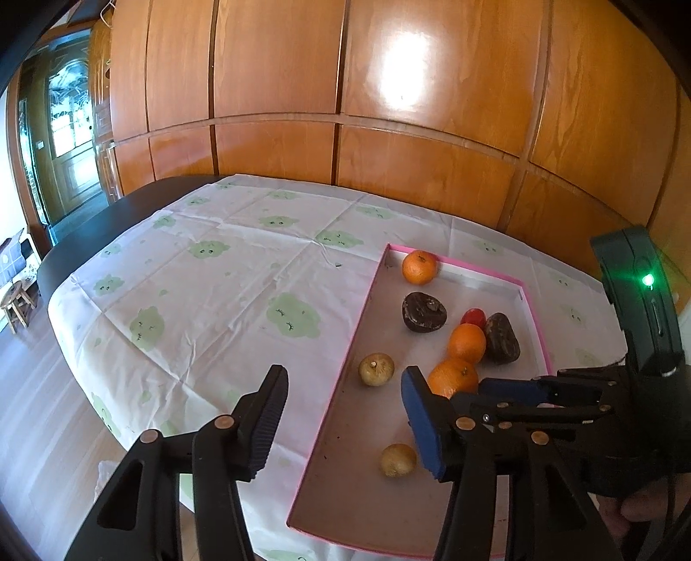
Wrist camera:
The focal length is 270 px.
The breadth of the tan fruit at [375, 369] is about 27 mm.
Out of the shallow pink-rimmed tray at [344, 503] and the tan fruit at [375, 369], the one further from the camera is the tan fruit.
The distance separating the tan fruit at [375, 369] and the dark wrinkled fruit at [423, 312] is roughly 78 mm.
